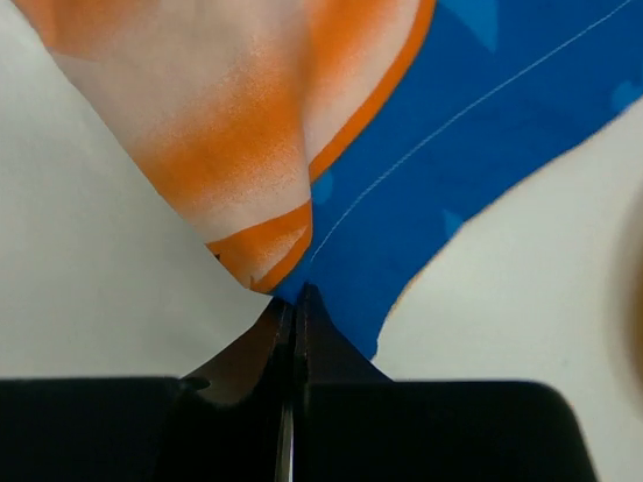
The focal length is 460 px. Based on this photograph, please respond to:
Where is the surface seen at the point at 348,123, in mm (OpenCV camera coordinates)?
(12, -50, 195)

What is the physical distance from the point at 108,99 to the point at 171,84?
0.086 feet

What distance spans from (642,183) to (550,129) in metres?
0.07

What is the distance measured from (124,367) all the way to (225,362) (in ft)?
0.45

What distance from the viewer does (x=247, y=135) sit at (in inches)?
6.79

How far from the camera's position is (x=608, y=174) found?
24.3 centimetres

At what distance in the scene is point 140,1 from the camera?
0.17 metres

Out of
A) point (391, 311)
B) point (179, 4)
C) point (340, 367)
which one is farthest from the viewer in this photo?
point (391, 311)

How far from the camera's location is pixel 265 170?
6.85 inches

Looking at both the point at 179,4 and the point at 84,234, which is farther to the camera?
the point at 84,234

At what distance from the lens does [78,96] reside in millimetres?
180

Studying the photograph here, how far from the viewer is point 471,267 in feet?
0.76

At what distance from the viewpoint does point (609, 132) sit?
23.9cm

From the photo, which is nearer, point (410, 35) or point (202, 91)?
point (202, 91)

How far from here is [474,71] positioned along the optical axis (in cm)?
20.5

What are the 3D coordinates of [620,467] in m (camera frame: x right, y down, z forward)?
(0.173, 0.131, 0.268)

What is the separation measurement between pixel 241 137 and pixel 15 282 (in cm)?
11.2

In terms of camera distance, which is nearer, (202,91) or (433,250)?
(202,91)

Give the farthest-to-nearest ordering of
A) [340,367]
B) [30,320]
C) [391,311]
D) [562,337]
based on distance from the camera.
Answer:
[562,337] > [391,311] > [30,320] > [340,367]

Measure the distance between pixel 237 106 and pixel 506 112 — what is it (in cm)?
12.4

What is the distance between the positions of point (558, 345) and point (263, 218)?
0.18m

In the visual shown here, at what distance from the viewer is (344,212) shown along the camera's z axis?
206mm

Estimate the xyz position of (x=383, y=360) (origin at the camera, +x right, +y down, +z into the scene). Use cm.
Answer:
(3.0, 5.8, 22.6)
